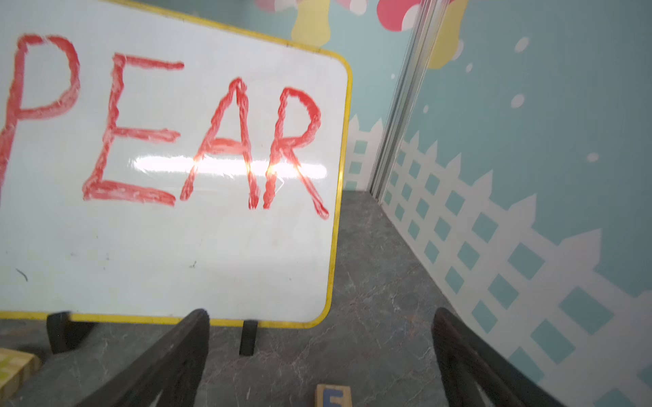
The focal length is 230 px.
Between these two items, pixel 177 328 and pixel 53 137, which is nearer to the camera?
pixel 177 328

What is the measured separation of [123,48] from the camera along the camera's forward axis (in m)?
0.231

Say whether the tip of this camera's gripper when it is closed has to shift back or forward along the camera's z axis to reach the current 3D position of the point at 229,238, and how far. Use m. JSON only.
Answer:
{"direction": "forward", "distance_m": 0.138}

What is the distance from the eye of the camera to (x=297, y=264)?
0.242 meters

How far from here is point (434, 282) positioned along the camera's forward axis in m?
0.349

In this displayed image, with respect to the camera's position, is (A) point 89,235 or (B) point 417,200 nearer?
(A) point 89,235

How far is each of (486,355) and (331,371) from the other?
0.647ft

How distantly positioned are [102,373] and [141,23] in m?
0.309

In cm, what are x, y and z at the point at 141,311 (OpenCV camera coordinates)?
(-16.8, 10.0, 21.3)

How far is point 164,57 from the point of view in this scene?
0.781 feet

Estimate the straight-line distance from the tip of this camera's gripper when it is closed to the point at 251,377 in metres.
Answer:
0.163

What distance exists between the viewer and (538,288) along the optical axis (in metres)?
0.249

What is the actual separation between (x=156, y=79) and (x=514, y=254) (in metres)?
0.442

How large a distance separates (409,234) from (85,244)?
478 mm

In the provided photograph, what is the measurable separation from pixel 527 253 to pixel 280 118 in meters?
0.316

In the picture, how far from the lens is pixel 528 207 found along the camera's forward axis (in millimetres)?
262

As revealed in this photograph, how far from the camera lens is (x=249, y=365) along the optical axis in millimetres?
213

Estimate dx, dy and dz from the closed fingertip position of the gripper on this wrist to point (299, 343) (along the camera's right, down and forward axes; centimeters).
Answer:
(-2.3, 9.2, 14.4)

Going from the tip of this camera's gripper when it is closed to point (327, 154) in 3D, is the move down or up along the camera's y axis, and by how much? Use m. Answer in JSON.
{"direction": "up", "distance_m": 0.097}

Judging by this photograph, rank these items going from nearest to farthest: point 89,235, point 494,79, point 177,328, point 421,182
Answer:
point 177,328 < point 89,235 < point 494,79 < point 421,182

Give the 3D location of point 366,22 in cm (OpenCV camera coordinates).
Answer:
(9.1, -32.2, 44.9)

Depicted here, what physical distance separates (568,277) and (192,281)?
37.1 centimetres

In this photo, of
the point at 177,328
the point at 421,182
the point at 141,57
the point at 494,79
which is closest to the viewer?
the point at 177,328

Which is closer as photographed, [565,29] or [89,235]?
[89,235]

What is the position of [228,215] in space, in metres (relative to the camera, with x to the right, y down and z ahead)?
(-0.096, 0.018, 0.236)

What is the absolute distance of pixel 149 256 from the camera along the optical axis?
219mm

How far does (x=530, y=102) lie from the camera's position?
0.865ft
